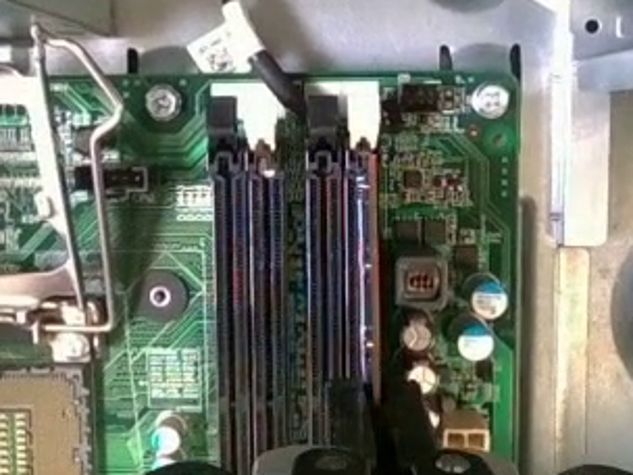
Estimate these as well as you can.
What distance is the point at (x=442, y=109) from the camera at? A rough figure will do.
~18 cm
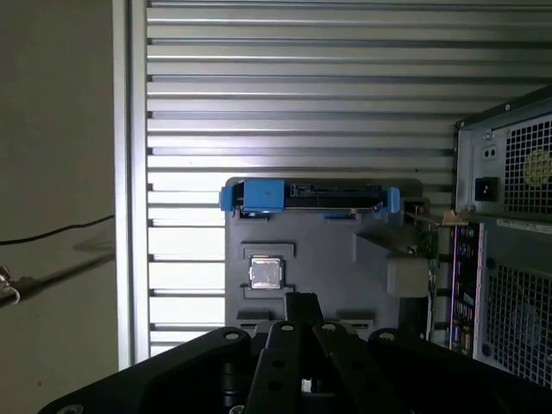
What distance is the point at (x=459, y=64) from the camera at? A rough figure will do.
~37 cm
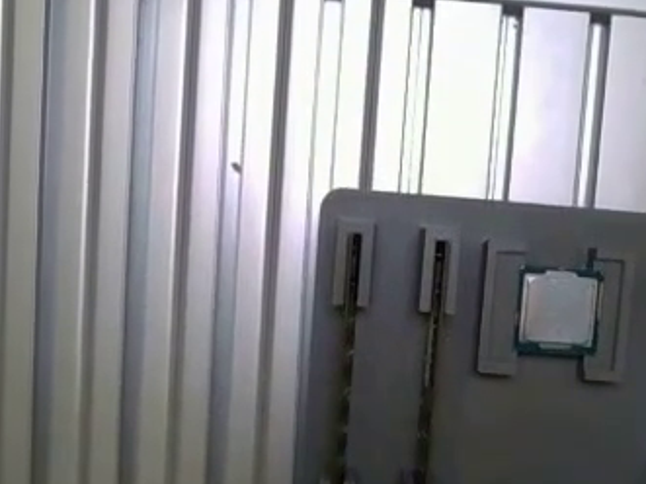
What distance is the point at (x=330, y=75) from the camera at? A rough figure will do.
~35 cm
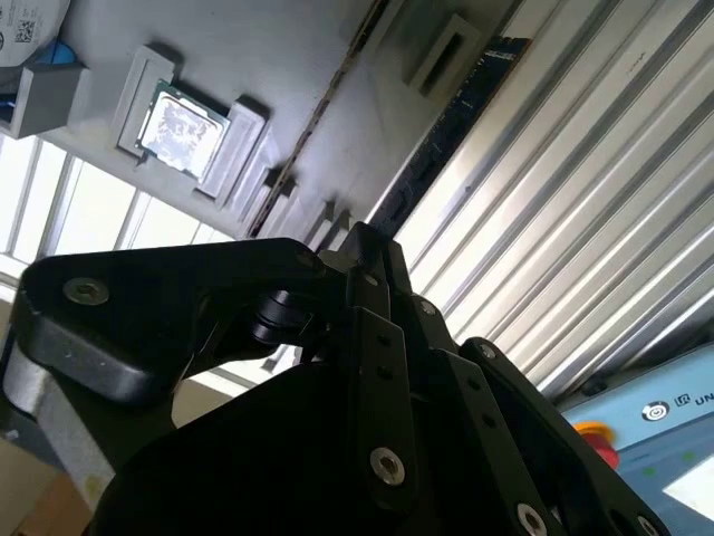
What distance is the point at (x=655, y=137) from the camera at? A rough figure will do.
~24 cm
